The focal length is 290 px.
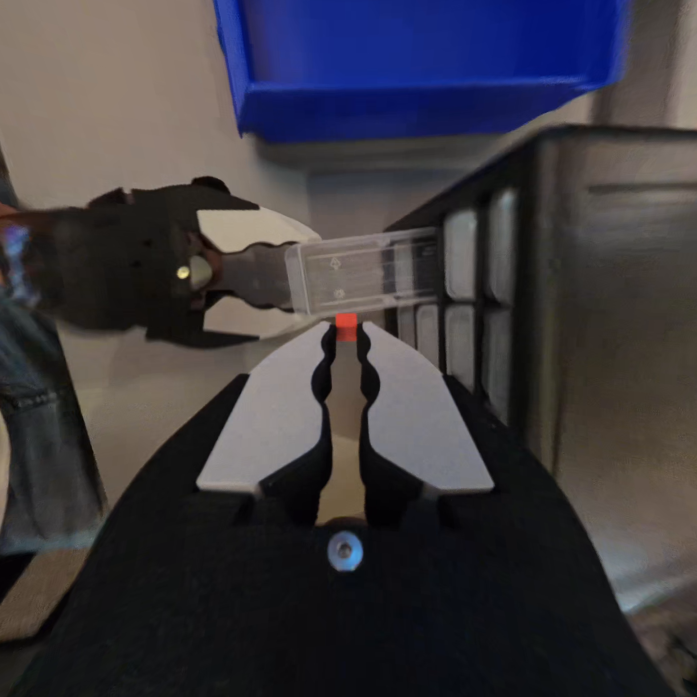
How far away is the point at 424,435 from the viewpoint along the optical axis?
0.075m

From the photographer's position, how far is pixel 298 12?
0.260m

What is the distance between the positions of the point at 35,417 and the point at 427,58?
1.947 ft

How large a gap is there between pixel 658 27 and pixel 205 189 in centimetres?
53.1

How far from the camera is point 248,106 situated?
20.1cm

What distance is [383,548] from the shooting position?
49 mm

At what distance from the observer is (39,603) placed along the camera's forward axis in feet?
3.464

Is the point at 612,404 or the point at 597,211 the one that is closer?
the point at 597,211

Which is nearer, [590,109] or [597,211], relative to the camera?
[597,211]

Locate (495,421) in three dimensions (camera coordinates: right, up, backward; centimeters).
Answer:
(4.0, -2.0, -7.9)

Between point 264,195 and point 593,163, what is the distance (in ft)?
0.852

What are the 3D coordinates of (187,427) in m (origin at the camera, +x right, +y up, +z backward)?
(-0.042, -0.020, -0.076)

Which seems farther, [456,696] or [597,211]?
[597,211]

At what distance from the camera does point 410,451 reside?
71 millimetres

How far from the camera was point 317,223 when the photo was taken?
301 millimetres

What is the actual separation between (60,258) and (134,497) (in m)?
0.145

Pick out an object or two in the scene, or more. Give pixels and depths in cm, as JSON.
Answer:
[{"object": "small red plastic cube", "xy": [346, 327], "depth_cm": 13.8}]

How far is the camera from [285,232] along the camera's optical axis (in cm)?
21.4
